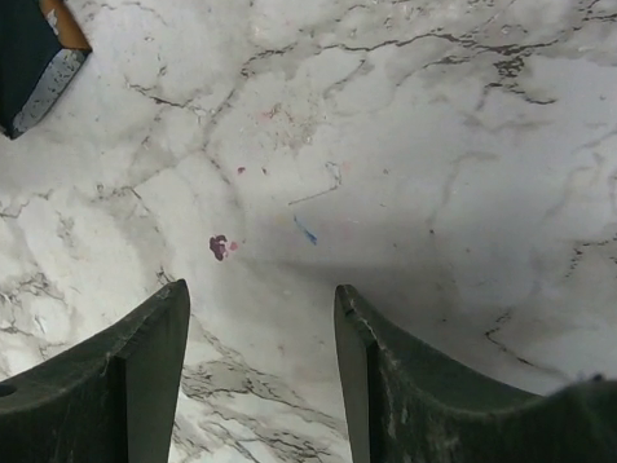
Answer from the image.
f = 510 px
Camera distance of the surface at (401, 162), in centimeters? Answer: Close to 13.1 centimeters.
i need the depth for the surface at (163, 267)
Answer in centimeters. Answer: It's 19.0 centimeters away.
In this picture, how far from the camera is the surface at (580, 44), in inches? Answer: Roughly 4.1 inches.
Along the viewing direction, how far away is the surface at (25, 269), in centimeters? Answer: Looks like 24.5 centimeters.
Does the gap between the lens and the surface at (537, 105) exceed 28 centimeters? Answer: No
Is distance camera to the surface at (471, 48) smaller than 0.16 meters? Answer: Yes
